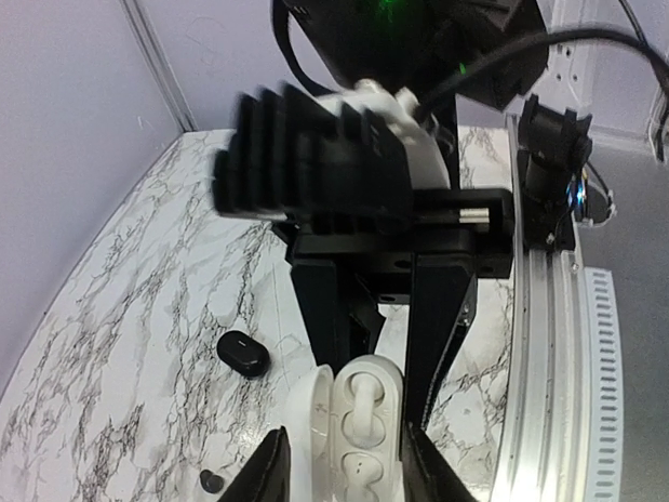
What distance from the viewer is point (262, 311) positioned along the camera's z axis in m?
0.420

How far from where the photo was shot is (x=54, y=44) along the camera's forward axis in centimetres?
46.2

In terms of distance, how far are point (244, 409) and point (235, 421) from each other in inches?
0.65

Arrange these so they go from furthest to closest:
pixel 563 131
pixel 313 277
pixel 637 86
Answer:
pixel 637 86, pixel 563 131, pixel 313 277

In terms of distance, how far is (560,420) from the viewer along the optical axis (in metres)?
0.270

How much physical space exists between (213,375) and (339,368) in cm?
29.6

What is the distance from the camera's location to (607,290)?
338 mm

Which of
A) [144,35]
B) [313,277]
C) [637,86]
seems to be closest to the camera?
[313,277]

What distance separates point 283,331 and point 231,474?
16.6 centimetres

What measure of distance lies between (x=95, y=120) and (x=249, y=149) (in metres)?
0.741

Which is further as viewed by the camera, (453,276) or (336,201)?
(453,276)

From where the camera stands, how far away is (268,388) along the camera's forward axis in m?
0.356

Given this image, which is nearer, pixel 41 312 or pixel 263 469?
pixel 263 469

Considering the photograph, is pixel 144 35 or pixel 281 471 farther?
pixel 144 35

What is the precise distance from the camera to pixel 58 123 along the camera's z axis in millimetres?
515

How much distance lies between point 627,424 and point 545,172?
0.300 m

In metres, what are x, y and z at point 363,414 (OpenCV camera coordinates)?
(0.010, 0.055, 0.114)

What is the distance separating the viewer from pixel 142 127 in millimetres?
707

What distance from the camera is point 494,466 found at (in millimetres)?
260

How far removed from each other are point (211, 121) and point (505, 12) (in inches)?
31.46

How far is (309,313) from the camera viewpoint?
13.6cm

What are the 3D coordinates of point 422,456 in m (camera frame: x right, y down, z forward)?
(0.020, 0.048, 0.074)

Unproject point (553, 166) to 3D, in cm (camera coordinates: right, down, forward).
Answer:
(26.0, -10.2, 37.2)
